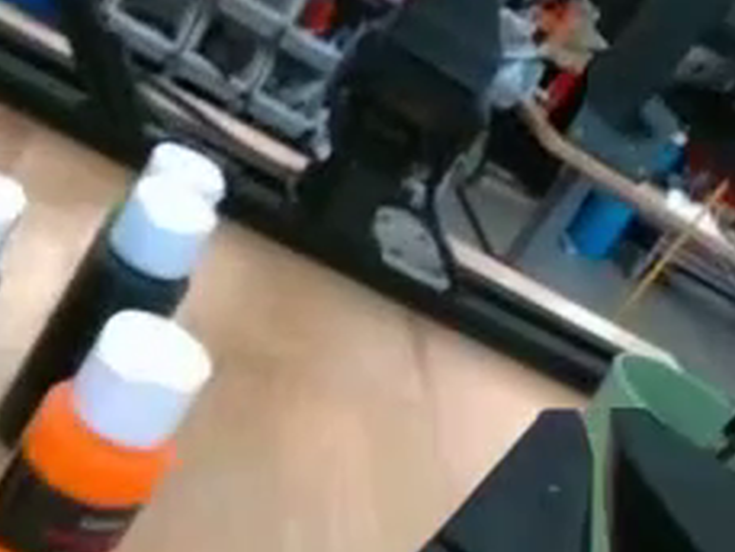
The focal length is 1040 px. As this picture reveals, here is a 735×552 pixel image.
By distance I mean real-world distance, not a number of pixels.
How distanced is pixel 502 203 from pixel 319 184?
11.251 ft

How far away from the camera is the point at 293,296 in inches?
22.51

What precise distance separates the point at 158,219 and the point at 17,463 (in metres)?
0.09

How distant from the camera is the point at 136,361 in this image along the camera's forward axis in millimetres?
247

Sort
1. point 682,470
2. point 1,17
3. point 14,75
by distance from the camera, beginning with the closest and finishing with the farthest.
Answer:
1. point 682,470
2. point 14,75
3. point 1,17

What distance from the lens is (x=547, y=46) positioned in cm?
225.0

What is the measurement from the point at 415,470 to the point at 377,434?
0.080 feet

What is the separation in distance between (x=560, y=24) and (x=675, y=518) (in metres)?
2.26

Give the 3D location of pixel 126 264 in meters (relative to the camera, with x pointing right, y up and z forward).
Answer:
(-0.072, 0.003, 0.328)

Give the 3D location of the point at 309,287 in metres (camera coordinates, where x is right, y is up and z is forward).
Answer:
(-0.030, -0.006, 0.595)

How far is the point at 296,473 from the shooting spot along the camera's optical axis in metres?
0.43

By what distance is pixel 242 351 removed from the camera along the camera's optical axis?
1.607 feet

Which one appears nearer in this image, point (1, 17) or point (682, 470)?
point (682, 470)

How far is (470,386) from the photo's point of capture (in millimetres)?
603

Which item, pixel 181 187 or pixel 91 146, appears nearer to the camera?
pixel 181 187

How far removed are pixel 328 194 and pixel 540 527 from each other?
0.56 m

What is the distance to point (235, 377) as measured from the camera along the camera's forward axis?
0.47m

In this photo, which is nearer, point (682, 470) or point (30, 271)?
point (682, 470)

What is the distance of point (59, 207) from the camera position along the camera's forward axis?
0.51 m

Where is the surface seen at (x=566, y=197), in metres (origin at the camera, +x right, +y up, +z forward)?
(0.498, 0.195, 2.552)

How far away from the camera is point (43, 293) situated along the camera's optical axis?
44.3 centimetres

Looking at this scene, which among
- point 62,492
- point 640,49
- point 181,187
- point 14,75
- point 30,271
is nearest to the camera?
point 62,492

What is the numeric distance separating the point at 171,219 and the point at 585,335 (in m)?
0.47
